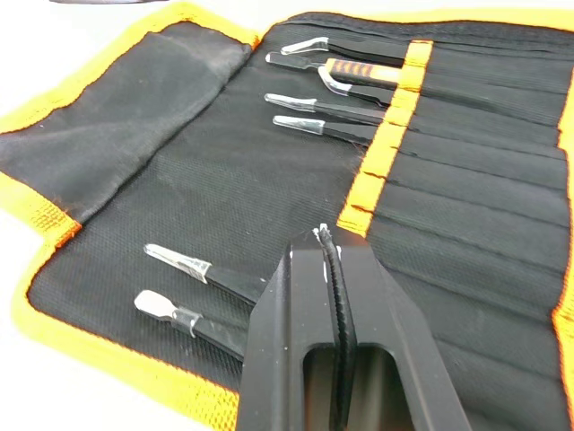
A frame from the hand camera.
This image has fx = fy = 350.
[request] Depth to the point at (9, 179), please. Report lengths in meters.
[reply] around 0.132 m
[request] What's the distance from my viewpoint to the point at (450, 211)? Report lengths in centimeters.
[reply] around 11.8 cm
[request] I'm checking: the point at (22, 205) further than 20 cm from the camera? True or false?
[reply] false
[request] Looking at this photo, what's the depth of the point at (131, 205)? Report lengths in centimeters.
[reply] around 13.3 cm
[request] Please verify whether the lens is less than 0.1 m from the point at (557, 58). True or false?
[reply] false
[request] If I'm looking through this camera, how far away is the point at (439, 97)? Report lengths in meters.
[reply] around 0.154 m
